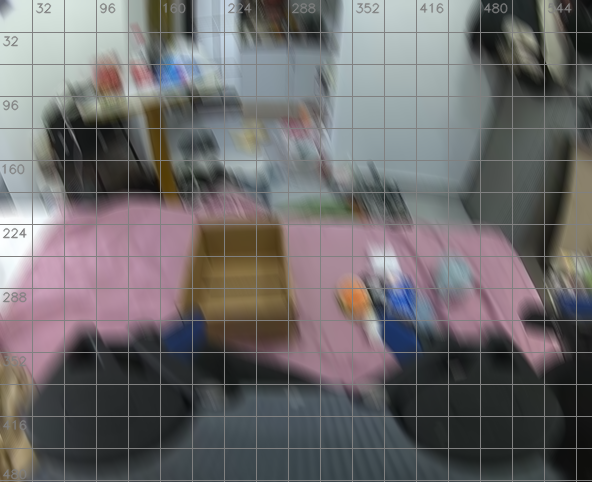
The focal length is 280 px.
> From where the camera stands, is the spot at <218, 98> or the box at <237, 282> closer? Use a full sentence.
The nearer to the camera, of the spot at <218, 98> and the box at <237, 282>, is the box at <237, 282>.
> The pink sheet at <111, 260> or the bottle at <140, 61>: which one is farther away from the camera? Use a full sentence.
Of the pink sheet at <111, 260> and the bottle at <140, 61>, the more remote from the camera is the bottle.
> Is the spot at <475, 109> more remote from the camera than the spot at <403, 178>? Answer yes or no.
No
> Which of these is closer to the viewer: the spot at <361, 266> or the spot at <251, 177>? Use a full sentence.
Of the spot at <361, 266> and the spot at <251, 177>, the one in front from the camera's view is the spot at <361, 266>.
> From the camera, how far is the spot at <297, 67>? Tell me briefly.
The depth of the spot at <297, 67> is 6.7 feet.
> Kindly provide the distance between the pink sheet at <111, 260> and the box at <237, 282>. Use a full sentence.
The vector from the pink sheet at <111, 260> to the box at <237, 282> has a length of 1.0 feet.
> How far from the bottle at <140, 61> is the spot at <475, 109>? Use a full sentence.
The spot at <475, 109> and the bottle at <140, 61> are 5.2 feet apart.
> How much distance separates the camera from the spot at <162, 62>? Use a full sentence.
Looking through the camera, the spot at <162, 62> is about 6.8 feet away.
